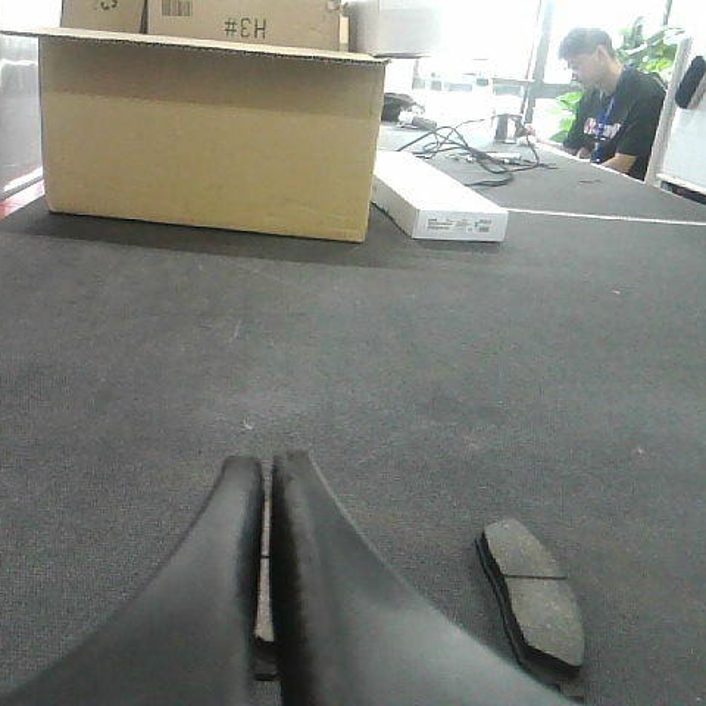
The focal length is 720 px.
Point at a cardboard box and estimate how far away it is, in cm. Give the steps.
Pixel: (209, 136)
Edges: (41, 118), (375, 150)
Size in the image = √((375 - 41)² + (150 - 118)²) = 336 px
Actual size ≈ 45.2 cm
Depth = focal length · actual size / size in the image = 720 · 45.2 / 336 = 96.9 cm
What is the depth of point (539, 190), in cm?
156.3
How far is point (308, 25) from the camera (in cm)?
107.3
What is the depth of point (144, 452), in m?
0.466
